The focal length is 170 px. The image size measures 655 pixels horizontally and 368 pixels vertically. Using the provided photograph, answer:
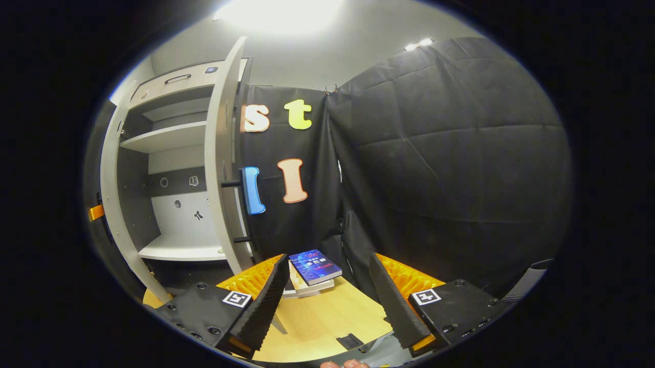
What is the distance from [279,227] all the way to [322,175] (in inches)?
18.52

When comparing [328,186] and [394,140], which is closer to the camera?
[394,140]

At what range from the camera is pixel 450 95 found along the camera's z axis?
1.267 feet

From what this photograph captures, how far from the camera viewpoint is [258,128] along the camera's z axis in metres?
0.857

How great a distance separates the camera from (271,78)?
893mm

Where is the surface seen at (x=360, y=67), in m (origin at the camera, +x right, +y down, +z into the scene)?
(0.242, -1.039, 0.926)

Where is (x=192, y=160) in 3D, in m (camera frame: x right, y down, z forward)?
(-0.556, -0.124, 0.492)

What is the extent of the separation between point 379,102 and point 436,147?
38.7 centimetres

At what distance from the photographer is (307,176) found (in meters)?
1.046

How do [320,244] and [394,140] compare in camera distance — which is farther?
[320,244]

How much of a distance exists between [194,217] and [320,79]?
1.361 m

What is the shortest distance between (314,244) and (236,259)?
0.978m

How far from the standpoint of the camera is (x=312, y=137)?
1.054 meters

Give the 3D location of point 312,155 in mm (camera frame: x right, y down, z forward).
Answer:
(-107, -237, 1058)

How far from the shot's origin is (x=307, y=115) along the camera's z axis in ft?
3.377

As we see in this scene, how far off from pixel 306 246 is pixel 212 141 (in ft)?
3.451

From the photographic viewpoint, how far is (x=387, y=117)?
0.663 meters

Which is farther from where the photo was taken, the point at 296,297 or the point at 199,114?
the point at 296,297

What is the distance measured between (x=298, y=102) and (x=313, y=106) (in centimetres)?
11.8

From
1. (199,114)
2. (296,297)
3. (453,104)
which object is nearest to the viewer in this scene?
(453,104)

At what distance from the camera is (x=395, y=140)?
65.0cm

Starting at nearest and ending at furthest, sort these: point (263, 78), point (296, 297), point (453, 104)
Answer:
point (453, 104), point (296, 297), point (263, 78)

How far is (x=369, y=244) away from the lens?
0.958m
